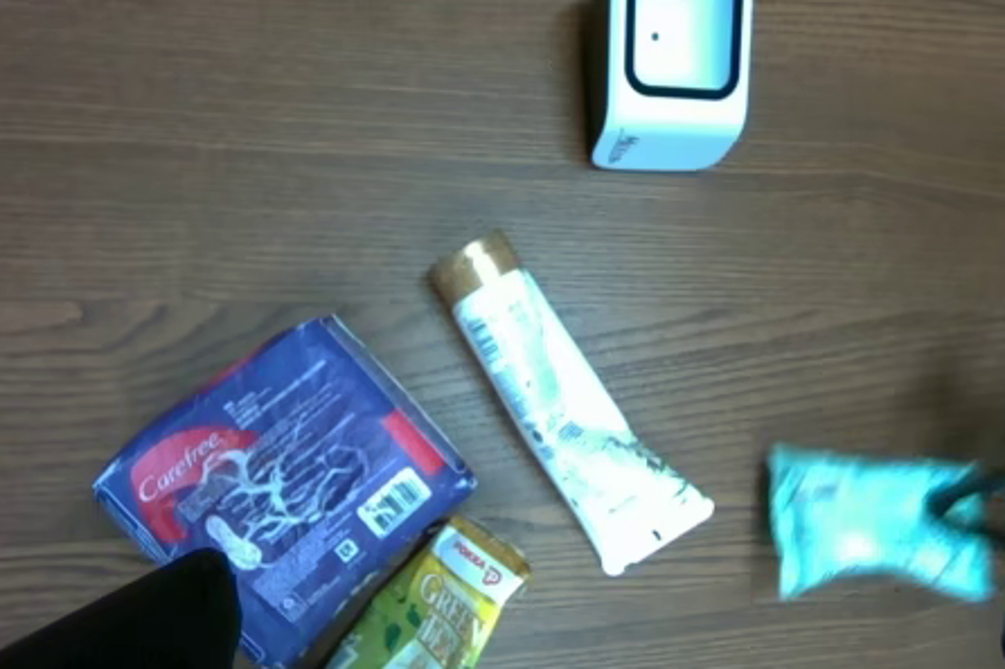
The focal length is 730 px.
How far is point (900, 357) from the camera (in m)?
0.526
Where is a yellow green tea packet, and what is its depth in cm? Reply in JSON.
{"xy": [408, 654], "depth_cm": 36.5}
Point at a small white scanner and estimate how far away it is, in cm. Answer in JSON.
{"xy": [668, 30], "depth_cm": 42.1}
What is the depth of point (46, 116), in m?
0.390
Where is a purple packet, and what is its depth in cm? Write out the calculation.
Position in the image: (298, 469)
Opposite edges: (200, 392), (373, 573)
Apparent span = sqrt((373 - 200)^2 + (573 - 392)^2) = 250 px
Physical span: about 11.9 cm
Depth = focal length * physical span / apparent span = 730 * 11.9 / 250 = 34.7 cm
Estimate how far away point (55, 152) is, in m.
0.389
